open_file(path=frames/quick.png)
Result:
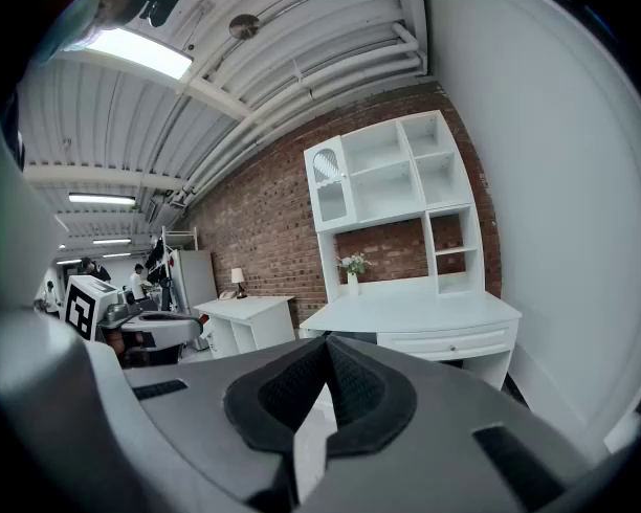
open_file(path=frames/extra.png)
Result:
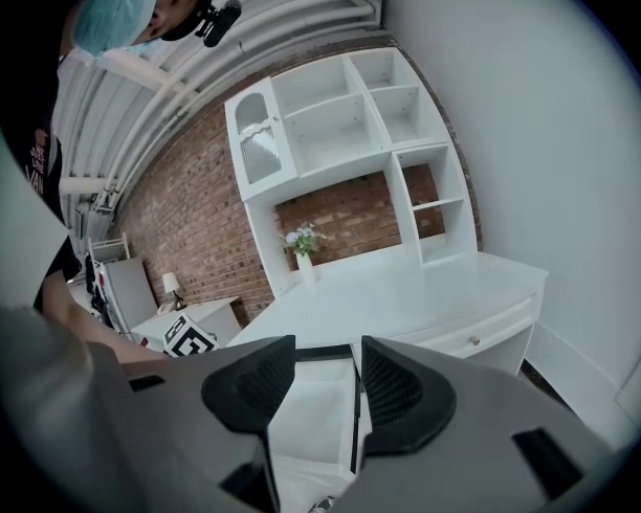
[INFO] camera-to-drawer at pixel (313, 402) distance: 1.2 feet
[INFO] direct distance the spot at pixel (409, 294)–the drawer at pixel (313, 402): 1.5 feet
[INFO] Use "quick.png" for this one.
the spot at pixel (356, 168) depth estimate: 3.9 feet
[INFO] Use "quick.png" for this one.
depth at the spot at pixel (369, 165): 3.8 feet
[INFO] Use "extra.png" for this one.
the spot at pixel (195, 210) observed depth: 3.9 feet
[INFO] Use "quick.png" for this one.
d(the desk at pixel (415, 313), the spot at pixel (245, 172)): 8.0 feet
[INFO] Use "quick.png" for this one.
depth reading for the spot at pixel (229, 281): 7.3 feet
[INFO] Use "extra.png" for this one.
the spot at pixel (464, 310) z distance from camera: 0.9 feet
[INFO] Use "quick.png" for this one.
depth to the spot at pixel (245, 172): 6.4 feet
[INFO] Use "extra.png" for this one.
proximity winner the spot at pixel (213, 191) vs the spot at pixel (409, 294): the spot at pixel (409, 294)
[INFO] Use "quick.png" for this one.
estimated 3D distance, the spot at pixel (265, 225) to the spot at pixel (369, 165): 4.2 feet
